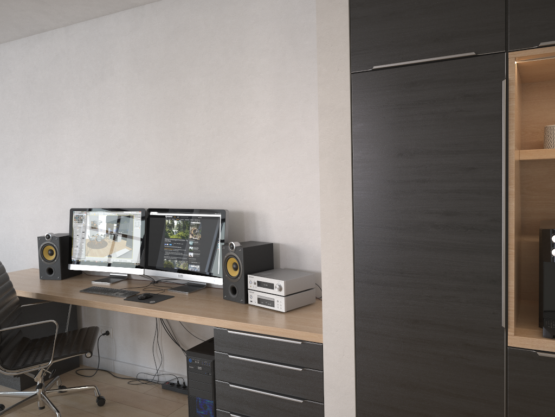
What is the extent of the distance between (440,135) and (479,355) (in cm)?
87

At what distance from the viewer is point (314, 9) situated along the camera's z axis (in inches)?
108

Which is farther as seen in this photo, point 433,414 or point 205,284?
point 205,284

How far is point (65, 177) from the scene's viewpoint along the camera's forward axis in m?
3.89

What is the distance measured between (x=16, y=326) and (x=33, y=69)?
2.29 metres

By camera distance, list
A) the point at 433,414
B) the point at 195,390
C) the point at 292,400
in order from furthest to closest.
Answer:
the point at 195,390 > the point at 292,400 > the point at 433,414

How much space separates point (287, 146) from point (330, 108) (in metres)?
0.81

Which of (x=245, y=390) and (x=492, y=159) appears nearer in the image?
(x=492, y=159)

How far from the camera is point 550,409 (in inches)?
69.1

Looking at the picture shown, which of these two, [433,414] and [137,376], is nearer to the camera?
[433,414]

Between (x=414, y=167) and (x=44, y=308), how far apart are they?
2969 mm

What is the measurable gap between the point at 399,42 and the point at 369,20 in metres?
0.16

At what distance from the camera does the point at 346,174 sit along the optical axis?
208cm

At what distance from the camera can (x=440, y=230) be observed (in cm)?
191

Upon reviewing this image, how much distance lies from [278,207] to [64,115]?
2.07m

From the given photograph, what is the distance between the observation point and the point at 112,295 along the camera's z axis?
3045mm

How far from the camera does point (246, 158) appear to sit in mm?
3033

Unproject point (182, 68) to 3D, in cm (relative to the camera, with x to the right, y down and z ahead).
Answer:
(-64, -94, 323)

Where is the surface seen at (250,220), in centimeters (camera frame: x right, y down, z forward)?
(-17, 7, 305)

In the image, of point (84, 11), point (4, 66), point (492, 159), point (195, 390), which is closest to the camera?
point (492, 159)

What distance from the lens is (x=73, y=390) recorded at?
10.2 ft

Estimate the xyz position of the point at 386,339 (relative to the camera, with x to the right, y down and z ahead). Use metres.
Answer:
(0.46, 0.55, 2.04)

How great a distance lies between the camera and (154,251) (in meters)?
3.28
